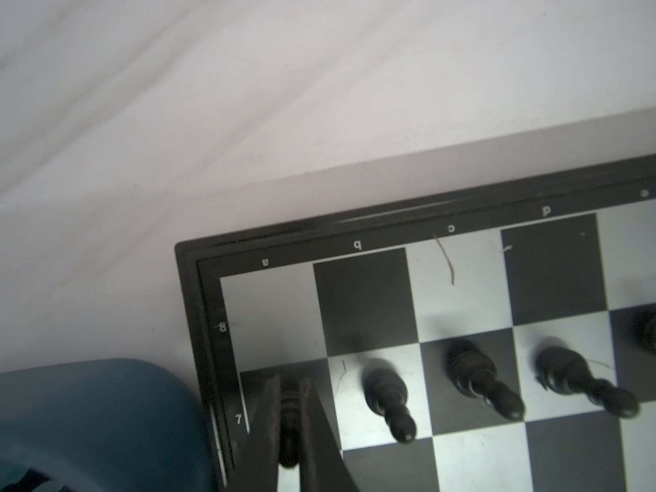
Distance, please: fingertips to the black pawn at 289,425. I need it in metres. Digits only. 0.014
